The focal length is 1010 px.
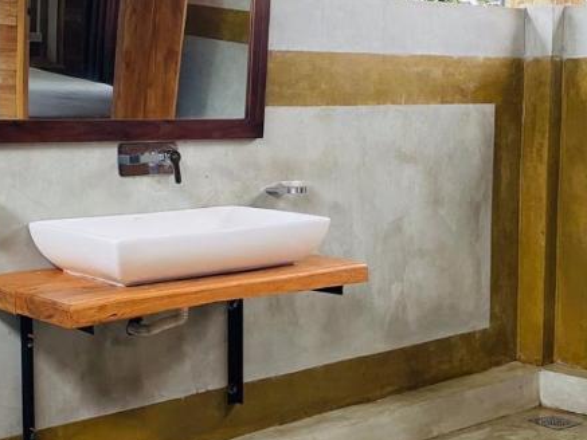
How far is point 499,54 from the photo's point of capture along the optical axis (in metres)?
4.26

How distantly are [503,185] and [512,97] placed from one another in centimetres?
38

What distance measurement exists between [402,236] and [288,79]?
0.84 m

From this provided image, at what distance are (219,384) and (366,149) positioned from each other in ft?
3.43

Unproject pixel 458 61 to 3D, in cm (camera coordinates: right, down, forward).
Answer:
(65, -63, 409)

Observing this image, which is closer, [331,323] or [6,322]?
[6,322]

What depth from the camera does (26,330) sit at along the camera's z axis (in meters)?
2.77

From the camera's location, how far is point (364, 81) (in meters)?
3.74

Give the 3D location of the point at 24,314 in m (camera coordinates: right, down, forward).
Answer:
(-0.69, 0.24, 2.55)

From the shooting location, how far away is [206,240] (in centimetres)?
266

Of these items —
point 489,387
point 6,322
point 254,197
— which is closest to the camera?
point 6,322

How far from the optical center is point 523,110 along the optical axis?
14.4 feet

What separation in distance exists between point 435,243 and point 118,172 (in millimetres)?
1532

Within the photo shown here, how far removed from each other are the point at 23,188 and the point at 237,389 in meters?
1.04

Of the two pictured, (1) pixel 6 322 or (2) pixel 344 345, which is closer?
(1) pixel 6 322

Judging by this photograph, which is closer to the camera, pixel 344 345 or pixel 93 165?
pixel 93 165

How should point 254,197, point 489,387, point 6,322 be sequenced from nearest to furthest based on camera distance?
point 6,322, point 254,197, point 489,387

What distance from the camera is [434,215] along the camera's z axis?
4048mm

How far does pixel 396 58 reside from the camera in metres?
3.85

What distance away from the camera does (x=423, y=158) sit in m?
3.99

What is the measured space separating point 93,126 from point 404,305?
1.59 metres

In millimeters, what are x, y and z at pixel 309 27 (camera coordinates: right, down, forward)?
(52, -663, 3518)

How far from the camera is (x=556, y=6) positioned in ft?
14.1
